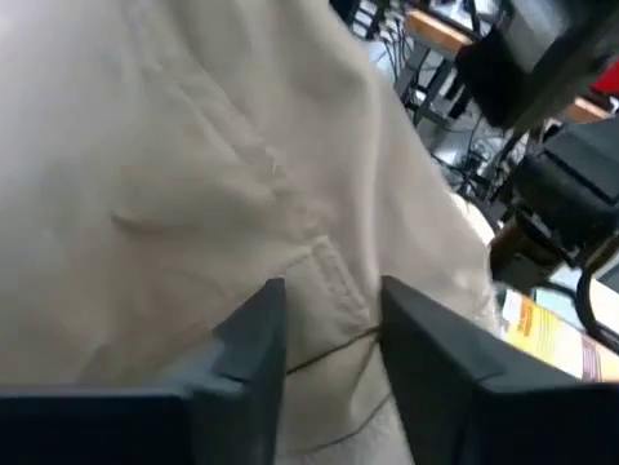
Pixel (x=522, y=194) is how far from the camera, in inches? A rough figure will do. about 13in
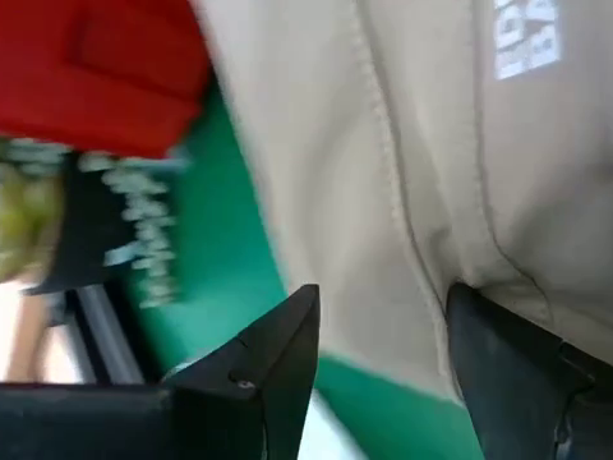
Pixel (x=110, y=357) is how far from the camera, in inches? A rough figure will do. about 11in
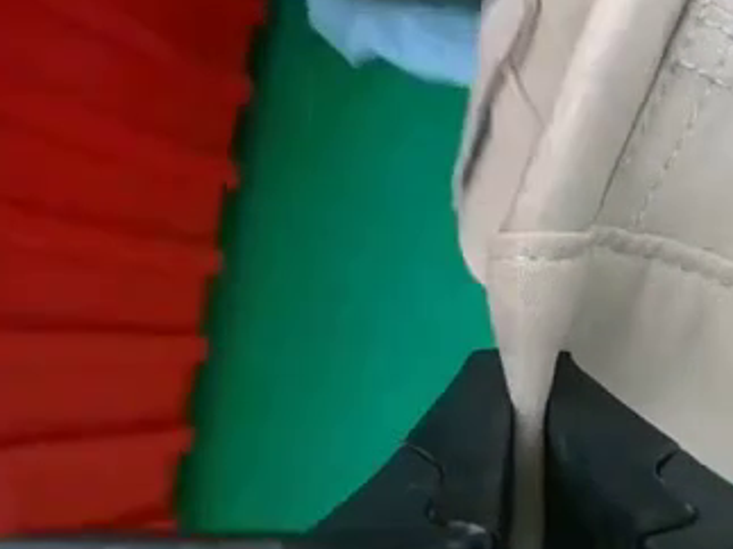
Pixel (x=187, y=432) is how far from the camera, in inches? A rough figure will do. about 11in
